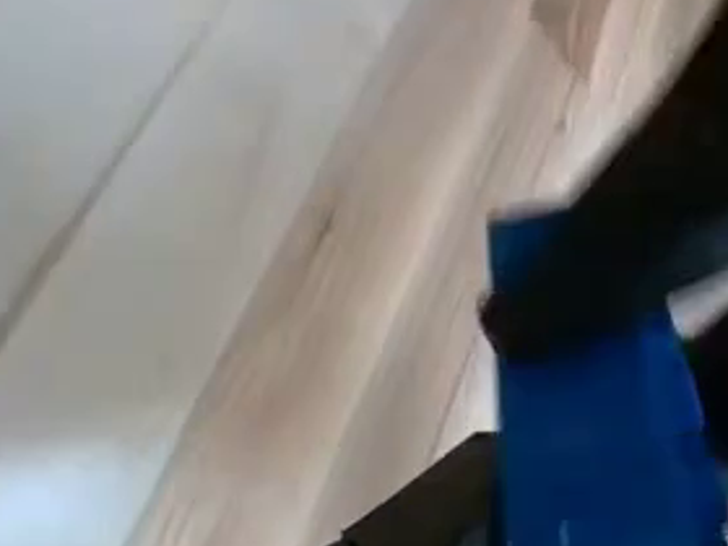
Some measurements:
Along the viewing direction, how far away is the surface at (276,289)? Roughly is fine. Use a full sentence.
The surface at (276,289) has a depth from the camera of 237 millimetres.
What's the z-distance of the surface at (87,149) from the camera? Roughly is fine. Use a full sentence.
The surface at (87,149) appears at a camera distance of 211 millimetres.
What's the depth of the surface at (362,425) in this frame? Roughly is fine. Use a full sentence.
The surface at (362,425) lies at roughly 250 millimetres from the camera.
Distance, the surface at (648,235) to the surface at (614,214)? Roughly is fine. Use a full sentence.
The distance from the surface at (648,235) to the surface at (614,214) is 7 millimetres.
